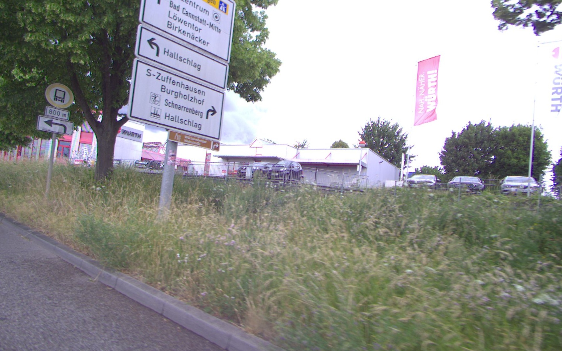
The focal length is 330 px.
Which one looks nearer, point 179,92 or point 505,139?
point 179,92

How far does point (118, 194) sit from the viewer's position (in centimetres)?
903

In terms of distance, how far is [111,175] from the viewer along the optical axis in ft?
34.2

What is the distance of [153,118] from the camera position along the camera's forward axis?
245 inches

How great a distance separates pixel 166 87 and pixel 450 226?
19.4 ft

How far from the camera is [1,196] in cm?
845

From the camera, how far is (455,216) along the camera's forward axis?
5.55 m

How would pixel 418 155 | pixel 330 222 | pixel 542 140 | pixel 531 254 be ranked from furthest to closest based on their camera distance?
pixel 418 155 → pixel 542 140 → pixel 330 222 → pixel 531 254

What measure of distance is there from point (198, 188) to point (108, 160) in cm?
298

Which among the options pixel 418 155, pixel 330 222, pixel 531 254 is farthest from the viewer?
pixel 418 155

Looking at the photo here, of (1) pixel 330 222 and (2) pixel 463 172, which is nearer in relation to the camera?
(1) pixel 330 222

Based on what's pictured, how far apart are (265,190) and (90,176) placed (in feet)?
18.4

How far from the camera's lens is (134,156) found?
44.2 m

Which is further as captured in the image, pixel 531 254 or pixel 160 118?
pixel 160 118

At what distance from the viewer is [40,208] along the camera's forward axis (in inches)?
280

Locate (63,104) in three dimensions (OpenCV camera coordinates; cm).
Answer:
(-552, -171, 836)

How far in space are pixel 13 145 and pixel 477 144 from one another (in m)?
54.3

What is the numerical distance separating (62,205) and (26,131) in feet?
16.7

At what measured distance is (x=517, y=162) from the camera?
147 ft

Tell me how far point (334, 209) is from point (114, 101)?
25.2 ft

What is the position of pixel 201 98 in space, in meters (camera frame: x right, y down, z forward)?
(-1.67, -1.56, 6.92)

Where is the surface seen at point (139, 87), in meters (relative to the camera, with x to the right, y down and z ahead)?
(-2.60, -1.56, 6.07)

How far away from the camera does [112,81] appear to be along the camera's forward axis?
1044 cm
